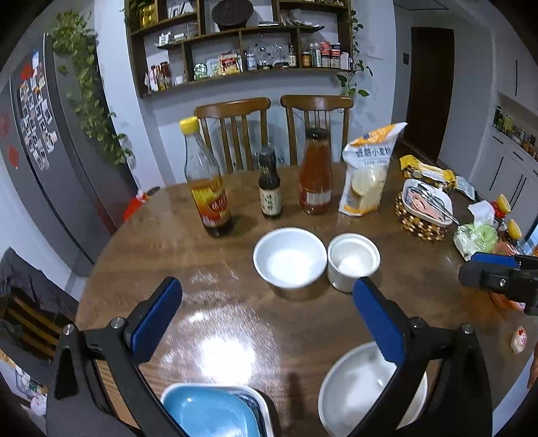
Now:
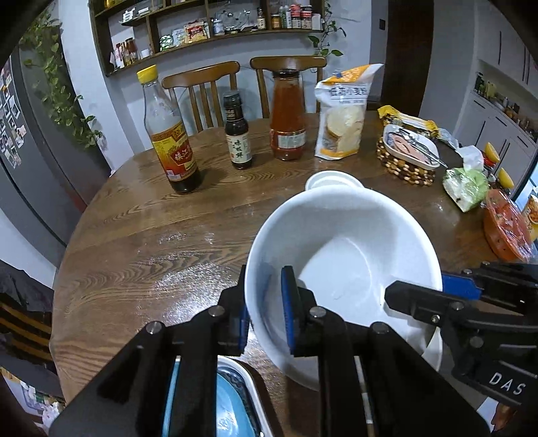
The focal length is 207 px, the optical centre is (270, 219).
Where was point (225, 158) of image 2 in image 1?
[255, 205]
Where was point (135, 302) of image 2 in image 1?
[166, 330]
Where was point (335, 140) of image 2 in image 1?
[357, 199]
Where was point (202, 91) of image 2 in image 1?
[233, 123]
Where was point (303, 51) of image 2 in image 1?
[331, 90]
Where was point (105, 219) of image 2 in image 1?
[136, 247]
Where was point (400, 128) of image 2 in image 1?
[419, 183]
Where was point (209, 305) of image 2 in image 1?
[234, 342]
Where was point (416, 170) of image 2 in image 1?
[429, 227]
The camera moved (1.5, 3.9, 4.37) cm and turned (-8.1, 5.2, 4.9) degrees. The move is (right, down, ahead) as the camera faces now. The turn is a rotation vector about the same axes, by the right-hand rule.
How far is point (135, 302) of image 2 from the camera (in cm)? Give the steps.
Same point in image 1: (166, 330)
Lens distortion: too large to triangulate
Estimated depth ≈ 24.1 cm
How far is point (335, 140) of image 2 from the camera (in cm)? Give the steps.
Same point in image 1: (357, 199)
Lens distortion: too large to triangulate
Estimated depth ≈ 37.2 cm
